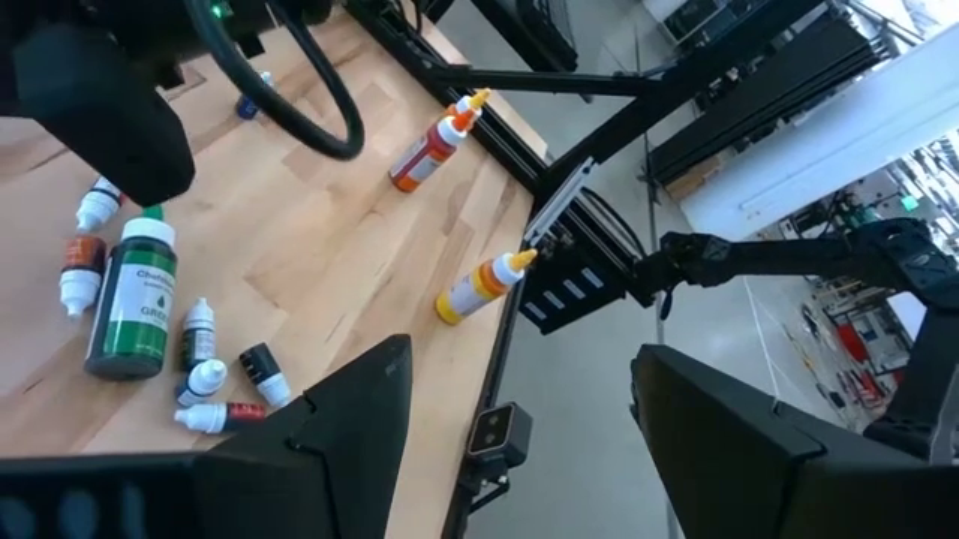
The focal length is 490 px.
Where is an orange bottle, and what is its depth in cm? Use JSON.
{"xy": [427, 154], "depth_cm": 48.9}
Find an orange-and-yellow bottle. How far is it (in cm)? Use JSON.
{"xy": [490, 279], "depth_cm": 43.8}
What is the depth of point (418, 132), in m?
0.600
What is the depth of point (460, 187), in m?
0.608
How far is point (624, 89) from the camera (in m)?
0.594
